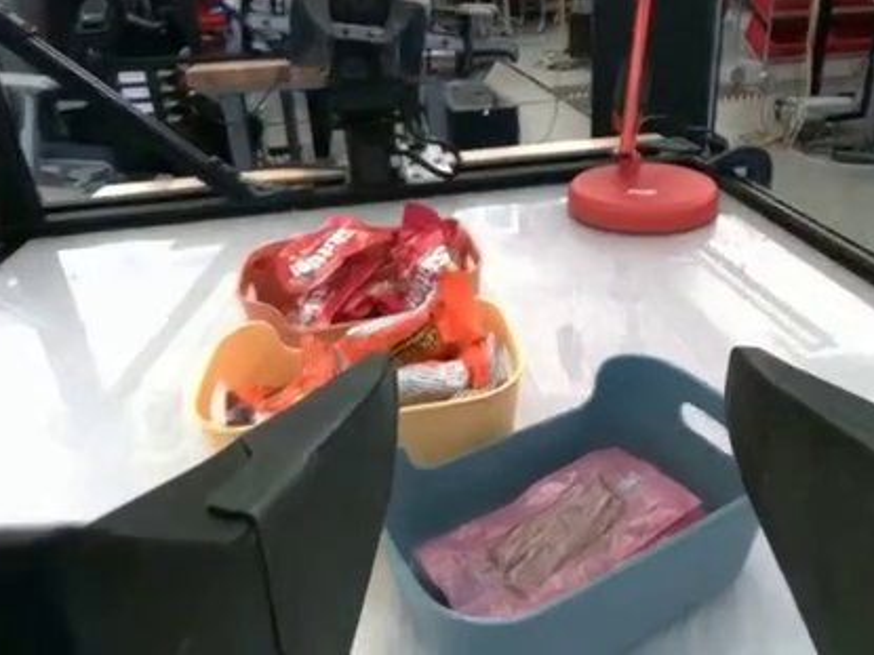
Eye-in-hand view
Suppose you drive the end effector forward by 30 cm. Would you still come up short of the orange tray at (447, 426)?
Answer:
nope
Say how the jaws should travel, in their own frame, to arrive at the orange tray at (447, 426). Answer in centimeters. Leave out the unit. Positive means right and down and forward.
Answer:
[-3.6, 11.4, 16.6]
